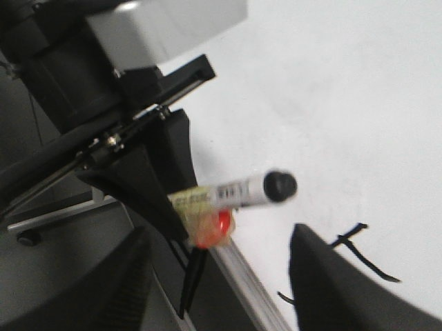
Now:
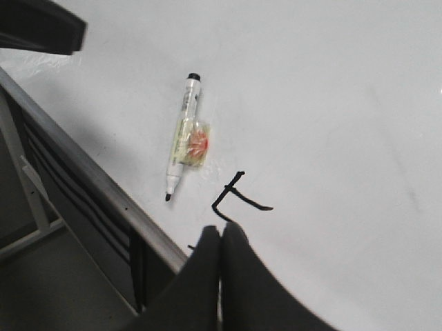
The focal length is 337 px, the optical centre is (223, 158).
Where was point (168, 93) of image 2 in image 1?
[282, 109]
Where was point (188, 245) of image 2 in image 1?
[277, 291]
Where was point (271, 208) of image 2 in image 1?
[398, 280]
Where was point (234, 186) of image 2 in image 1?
[350, 239]
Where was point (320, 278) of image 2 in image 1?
out of view
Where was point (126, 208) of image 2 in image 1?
hidden
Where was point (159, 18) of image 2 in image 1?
[286, 23]
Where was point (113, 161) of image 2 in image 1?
[205, 170]
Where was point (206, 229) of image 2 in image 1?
on the gripper
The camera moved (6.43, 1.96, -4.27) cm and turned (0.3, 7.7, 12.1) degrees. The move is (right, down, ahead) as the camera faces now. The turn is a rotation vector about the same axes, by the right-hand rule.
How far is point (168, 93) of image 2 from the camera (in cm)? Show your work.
Same point in image 1: (282, 109)
Lens distortion: small
Corrected for the turn = (282, 109) rotated by (-0.3, -7.7, -12.1) degrees = (225, 105)
Parallax in x = 225 - 168 = 57 px
Pixels from centre = 225 - 223 = 2 px
Depth = (focal length × move right - pixels from centre × move ahead) / parallax = (337 × 6.43 - 2 × (-4.27)) / 57 = (2166.91 - (-8.54)) / 57 = 2175.45 / 57 = 38.2 cm
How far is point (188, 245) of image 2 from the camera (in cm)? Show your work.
Same point in image 1: (277, 291)
Lens distortion: small
Corrected for the turn = (277, 291) rotated by (-0.3, -7.7, -12.1) degrees = (258, 281)
Parallax in x = 258 - 188 = 70 px
Pixels from centre = 258 - 223 = 35 px
Depth = (focal length × move right - pixels from centre × move ahead) / parallax = (337 × 6.43 - 35 × (-4.27)) / 70 = (2166.91 - (-149.45)) / 70 = 2316.36 / 70 = 33.1 cm
